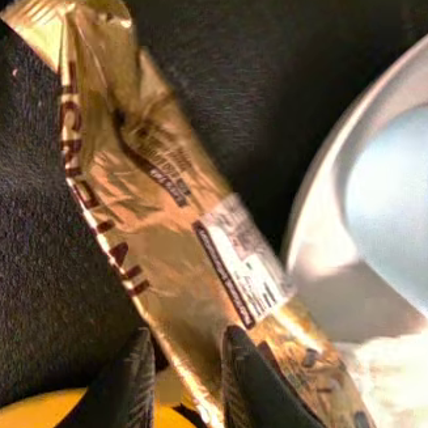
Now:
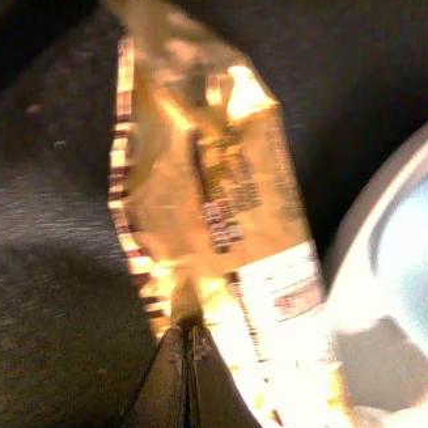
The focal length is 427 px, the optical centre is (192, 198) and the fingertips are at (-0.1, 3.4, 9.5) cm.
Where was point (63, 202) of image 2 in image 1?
[44, 159]
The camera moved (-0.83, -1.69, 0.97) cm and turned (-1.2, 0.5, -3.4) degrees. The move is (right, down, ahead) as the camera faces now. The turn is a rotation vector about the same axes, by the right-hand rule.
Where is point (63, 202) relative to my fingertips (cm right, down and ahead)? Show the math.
Match in image 1: (44, 159)
Lens distortion: small
Corrected for the turn = (44, 159) rotated by (1.2, -0.5, 3.4) degrees = (42, 141)
Shift in y = 141 - 202 = -61 px
Pixels from centre = 141 - 198 = -57 px
Depth = (focal length · move down - pixels from centre · move ahead) / shift = (427 · (-1.69) - (-57) · 0.97) / (-61) = (-721.63 - (-55.29)) / (-61) = -666.34 / (-61) = 10.9 cm
Right of the camera = (x - centre x) · depth / focal length = (63 - 192) · 10.9 / 427 = -3.3 cm
Down from the camera = (y - centre y) · depth / focal length = (202 - 198) · 10.9 / 427 = 0.1 cm
Offset = (right, down, depth) - fingertips = (-3.3, 0.1, 10.9) - (-0.1, 3.4, 9.5) = (-3.2, -3.3, 1.4) cm
Between the fingers? no
